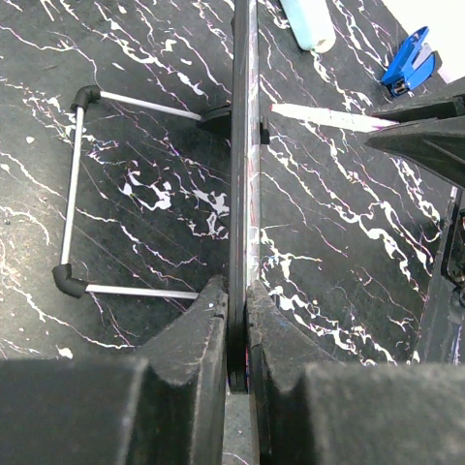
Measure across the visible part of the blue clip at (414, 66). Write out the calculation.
True size ≈ 5.8 cm
Opposite edges: (399, 49), (426, 80)
Apparent size = √((426 - 399)² + (80 - 49)²) = 41 px
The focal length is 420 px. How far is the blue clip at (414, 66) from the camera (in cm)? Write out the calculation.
Distance = focal length × true size / apparent size = 420 × 5.8 / 41 = 59.4 cm
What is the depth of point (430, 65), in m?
0.61
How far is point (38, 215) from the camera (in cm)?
27.6
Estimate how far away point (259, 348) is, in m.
0.08
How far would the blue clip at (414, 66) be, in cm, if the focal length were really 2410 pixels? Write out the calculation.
Distance = focal length × true size / apparent size = 2410 × 5.8 / 41 = 340.9 cm
